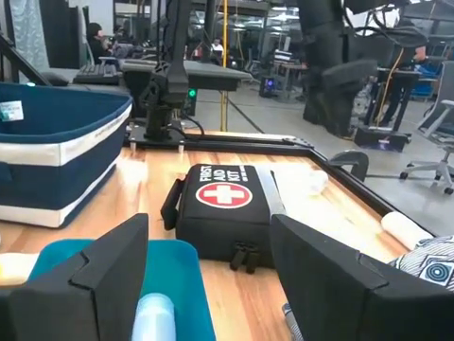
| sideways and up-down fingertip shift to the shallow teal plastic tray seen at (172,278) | Left 2.2 cm, down 13.0 cm. |
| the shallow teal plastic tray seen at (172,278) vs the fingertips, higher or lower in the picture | Lower. |
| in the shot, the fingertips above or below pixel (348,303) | Above. |
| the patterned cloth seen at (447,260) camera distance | 20.2 cm. |
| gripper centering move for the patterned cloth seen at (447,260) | Right 16.4 cm, down 7.0 cm. |
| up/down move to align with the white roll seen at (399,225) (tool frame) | Down 16.1 cm. |
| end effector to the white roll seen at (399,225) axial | 27.3 cm. |
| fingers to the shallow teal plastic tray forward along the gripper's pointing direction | 13.0 cm. |
